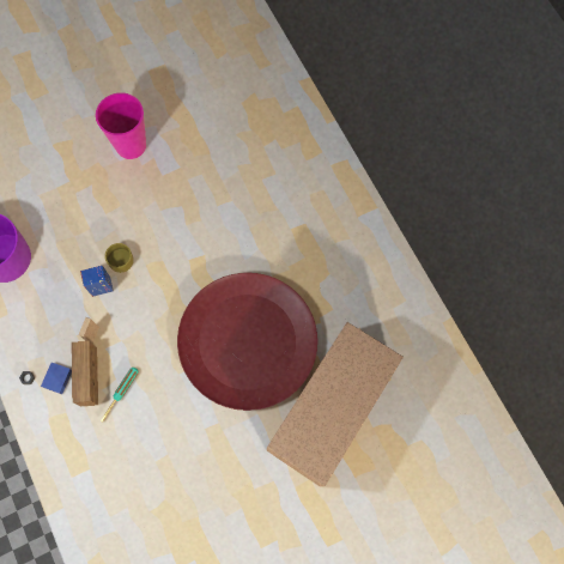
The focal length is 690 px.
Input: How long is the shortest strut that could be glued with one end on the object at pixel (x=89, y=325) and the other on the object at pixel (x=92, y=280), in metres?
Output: 0.047 m.
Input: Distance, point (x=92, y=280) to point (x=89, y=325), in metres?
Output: 0.067 m.
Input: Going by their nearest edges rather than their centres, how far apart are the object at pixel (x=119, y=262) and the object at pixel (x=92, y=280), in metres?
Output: 0.010 m.
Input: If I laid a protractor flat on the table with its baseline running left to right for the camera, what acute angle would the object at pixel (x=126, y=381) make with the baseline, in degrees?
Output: 60°.
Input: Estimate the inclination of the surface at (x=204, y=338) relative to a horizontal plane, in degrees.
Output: 2°.
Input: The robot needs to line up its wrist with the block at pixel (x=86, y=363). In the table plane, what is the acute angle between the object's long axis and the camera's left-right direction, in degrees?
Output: 84°.
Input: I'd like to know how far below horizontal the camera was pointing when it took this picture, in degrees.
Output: 73°.
